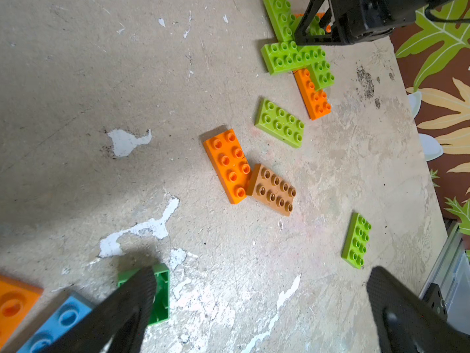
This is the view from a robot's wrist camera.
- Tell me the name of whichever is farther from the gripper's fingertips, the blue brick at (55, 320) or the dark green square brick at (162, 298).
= blue brick
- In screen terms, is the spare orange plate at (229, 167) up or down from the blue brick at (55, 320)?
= up
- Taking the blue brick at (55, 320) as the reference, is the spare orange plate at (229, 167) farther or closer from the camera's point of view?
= farther
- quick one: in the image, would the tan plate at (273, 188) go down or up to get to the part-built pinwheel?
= up
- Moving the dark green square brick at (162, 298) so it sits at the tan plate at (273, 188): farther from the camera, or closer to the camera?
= farther
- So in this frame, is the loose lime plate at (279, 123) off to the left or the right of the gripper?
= right
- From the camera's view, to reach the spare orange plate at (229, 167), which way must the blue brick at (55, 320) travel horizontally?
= right
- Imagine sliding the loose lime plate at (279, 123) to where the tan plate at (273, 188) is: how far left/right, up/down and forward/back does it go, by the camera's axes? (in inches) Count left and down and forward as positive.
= [0.3, 2.6, -1.0]
